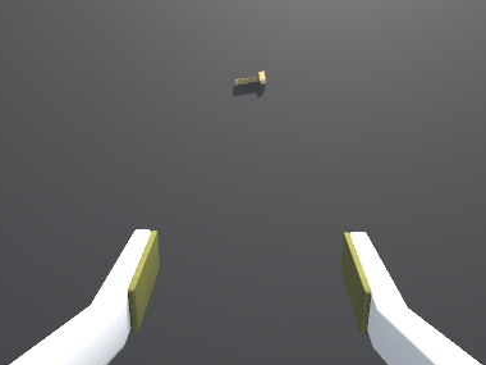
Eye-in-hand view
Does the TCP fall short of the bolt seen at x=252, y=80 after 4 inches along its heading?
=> yes
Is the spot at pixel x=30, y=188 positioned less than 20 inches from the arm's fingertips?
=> yes
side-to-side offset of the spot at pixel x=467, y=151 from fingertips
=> right by 7.3 inches
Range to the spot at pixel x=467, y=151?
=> 14.5 inches
